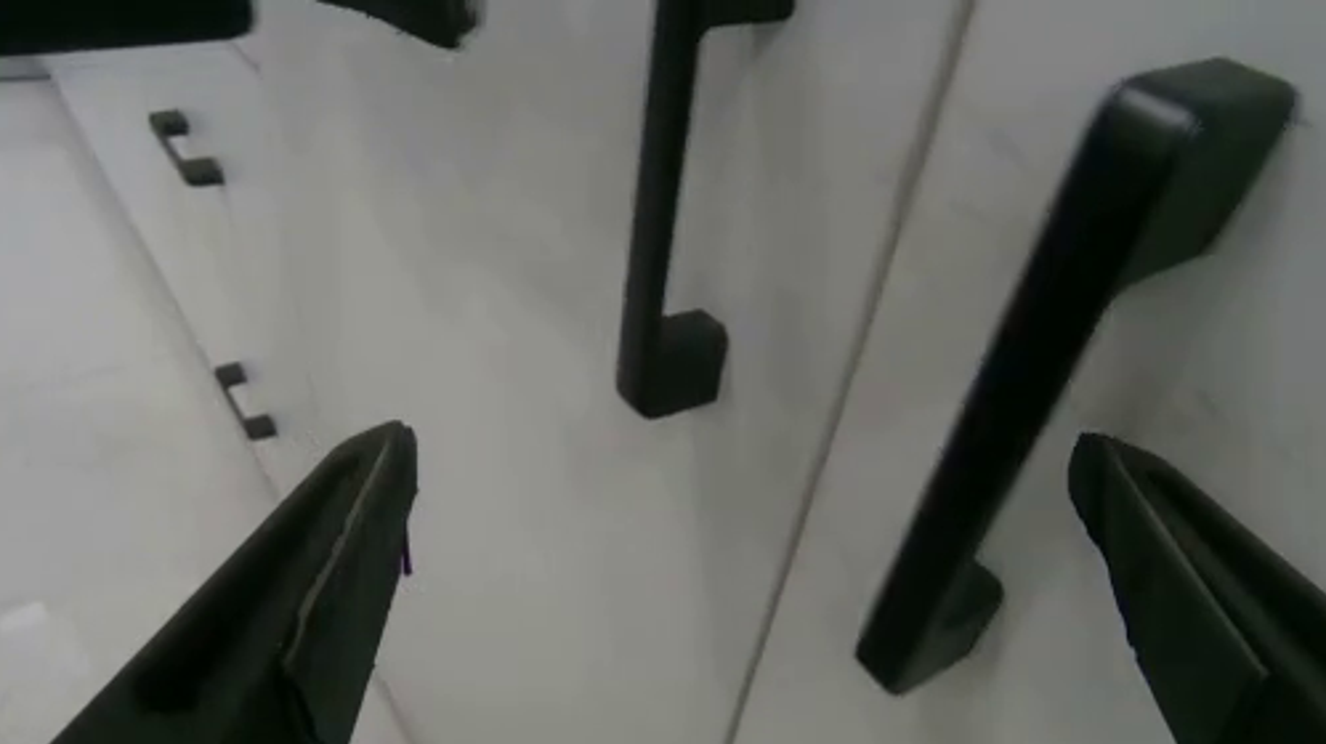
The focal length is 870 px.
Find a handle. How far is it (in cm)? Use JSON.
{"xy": [1186, 123], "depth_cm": 9.5}
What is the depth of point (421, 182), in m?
0.317
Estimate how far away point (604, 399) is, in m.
0.260
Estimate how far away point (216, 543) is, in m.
0.914
